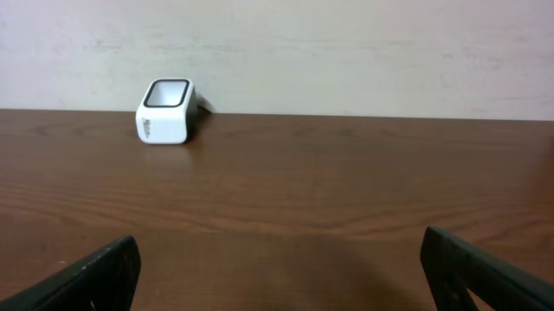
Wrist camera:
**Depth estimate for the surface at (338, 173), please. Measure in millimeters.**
around 419mm

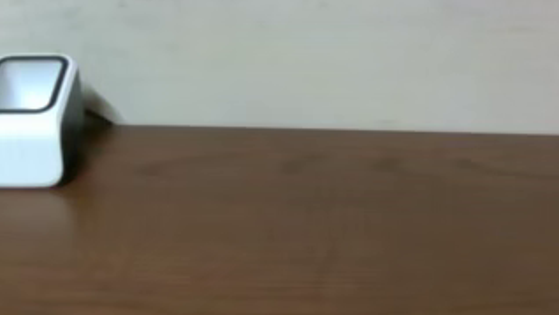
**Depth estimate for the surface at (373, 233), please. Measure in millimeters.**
around 438mm

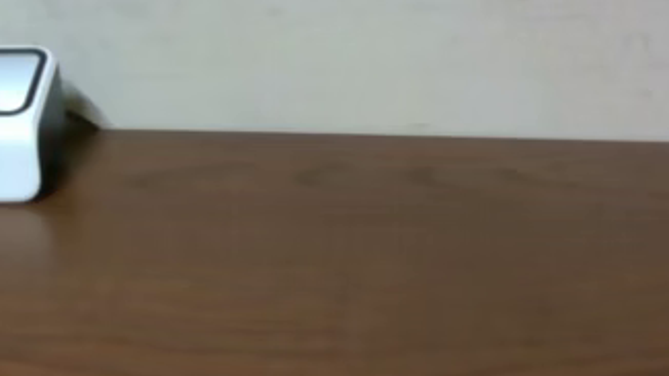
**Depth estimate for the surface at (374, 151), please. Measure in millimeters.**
around 584mm

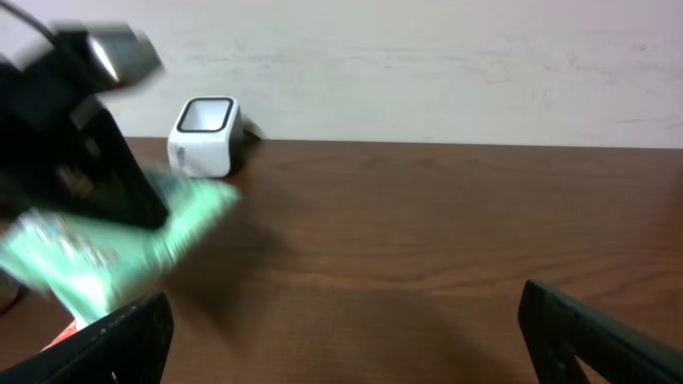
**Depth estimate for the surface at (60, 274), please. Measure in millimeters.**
around 175mm

